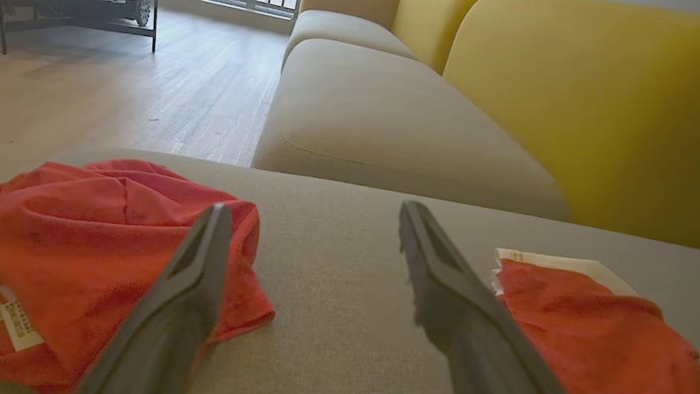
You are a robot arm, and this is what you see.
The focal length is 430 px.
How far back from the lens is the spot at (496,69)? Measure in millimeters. approx. 1284 millimeters
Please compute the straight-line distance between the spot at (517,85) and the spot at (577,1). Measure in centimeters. approx. 23.8 centimeters
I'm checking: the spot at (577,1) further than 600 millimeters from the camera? yes
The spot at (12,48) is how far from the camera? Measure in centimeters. approx. 176.4 centimeters
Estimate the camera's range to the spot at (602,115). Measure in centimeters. approx. 83.6 centimeters
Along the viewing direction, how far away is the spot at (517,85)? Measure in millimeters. approx. 1153 millimeters
